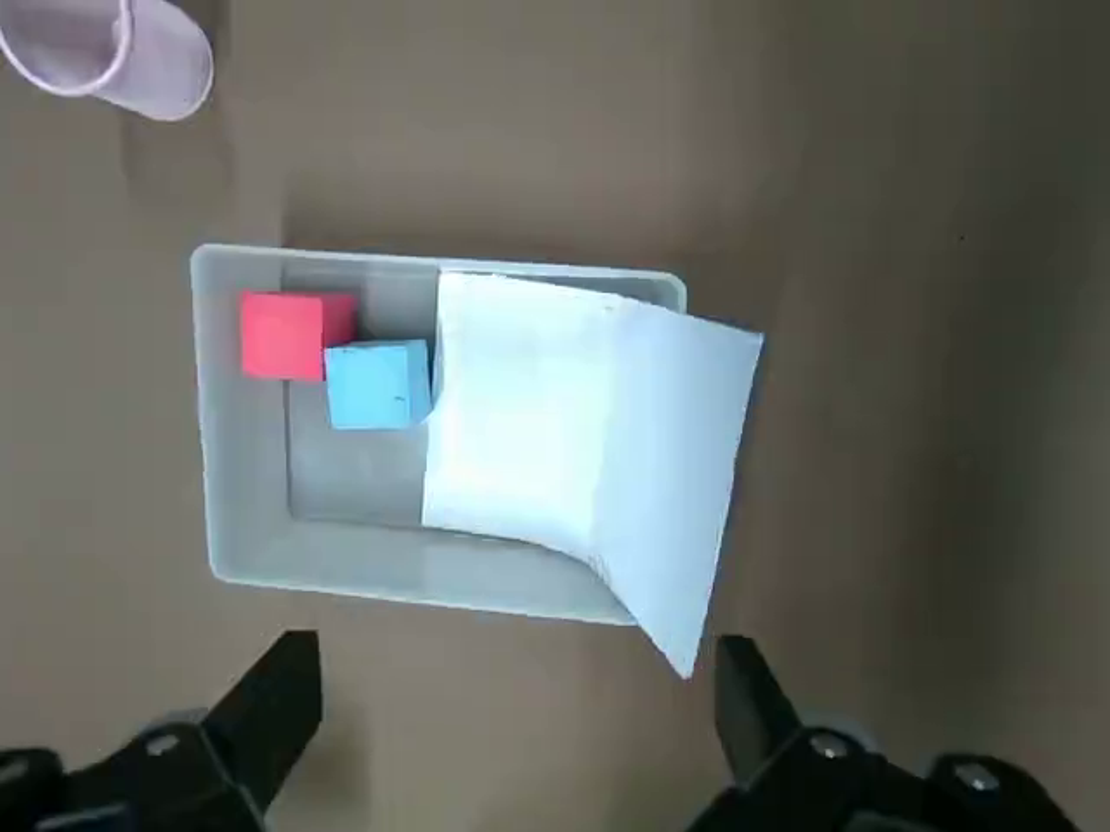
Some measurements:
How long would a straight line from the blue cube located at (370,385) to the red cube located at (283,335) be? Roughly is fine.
Straight line: 7 cm.

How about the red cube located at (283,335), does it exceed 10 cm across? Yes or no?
no

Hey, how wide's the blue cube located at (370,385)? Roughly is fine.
That'd be about 7 cm.

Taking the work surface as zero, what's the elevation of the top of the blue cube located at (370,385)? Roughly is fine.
Its top is 6 cm up.

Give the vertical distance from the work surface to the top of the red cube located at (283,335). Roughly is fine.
Its top is 6 cm up.

